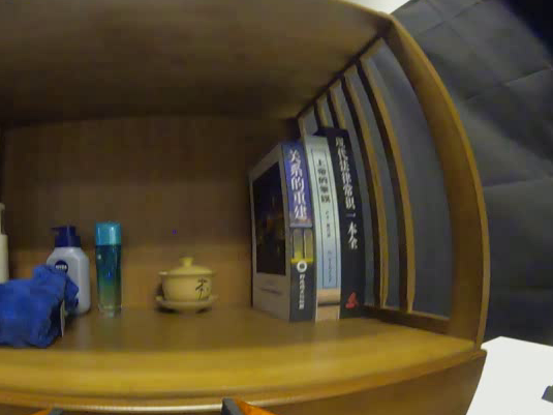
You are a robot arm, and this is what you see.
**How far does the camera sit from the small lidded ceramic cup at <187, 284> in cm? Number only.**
43.6

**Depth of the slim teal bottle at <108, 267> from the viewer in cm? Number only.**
41.4

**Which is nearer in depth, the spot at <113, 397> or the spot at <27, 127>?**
spot at <113, 397>

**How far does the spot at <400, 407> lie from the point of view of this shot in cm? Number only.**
19.0

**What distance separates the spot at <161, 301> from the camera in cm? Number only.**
44.0

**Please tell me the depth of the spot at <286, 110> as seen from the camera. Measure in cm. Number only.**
59.6

